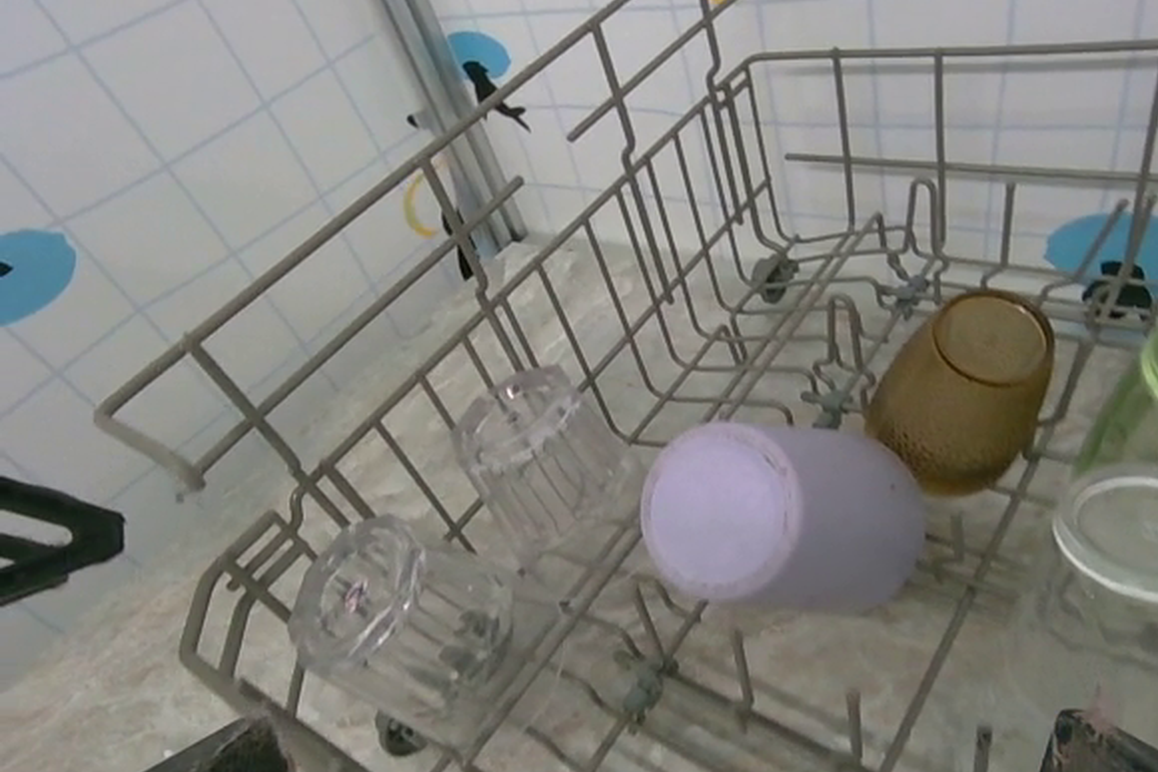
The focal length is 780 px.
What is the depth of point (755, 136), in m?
0.573
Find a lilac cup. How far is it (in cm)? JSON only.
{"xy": [789, 515], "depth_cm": 24.6}
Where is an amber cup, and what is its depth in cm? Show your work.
Location: (969, 391)
Edges: (904, 461), (1042, 314)
Span in pixels = √((1042 − 904)² + (461 − 314)²) = 202 px
Real span ≈ 8.2 cm
Distance from the camera = focal length × real span / span in pixels = 780 × 8.2 / 202 = 31.7 cm
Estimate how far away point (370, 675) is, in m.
0.295
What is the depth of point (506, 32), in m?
0.641
